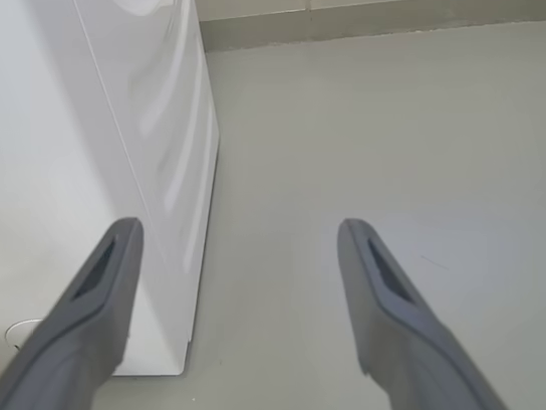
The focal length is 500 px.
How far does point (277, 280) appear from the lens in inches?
23.21

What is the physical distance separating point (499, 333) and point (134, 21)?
1.501 feet

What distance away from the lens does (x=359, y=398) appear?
489 mm

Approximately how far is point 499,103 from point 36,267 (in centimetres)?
72.0

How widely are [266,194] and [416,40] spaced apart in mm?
506

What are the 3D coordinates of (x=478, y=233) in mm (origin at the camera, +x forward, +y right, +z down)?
(619, 243, 32)

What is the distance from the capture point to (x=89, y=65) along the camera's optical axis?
0.286 m

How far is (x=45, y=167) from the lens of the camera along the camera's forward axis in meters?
0.293

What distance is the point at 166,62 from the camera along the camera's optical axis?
449 mm

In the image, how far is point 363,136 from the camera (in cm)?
76.9

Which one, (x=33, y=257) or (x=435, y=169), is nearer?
(x=33, y=257)

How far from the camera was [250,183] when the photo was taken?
0.709m

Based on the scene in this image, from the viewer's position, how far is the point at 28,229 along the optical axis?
33.6 cm

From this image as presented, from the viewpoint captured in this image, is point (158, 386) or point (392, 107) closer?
point (158, 386)

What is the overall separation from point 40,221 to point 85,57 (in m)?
0.122

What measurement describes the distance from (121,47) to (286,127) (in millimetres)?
481

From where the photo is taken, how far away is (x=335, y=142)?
76.3 cm

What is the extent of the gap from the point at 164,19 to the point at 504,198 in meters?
0.478

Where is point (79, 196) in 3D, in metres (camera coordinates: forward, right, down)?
(0.311, -0.127, -0.005)

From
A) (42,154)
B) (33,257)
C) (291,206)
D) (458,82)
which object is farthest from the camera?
(458,82)

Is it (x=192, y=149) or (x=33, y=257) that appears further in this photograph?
(x=192, y=149)

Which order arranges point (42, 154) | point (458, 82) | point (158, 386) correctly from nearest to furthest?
point (42, 154), point (158, 386), point (458, 82)

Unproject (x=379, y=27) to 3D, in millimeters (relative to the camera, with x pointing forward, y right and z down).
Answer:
(965, 211, -352)
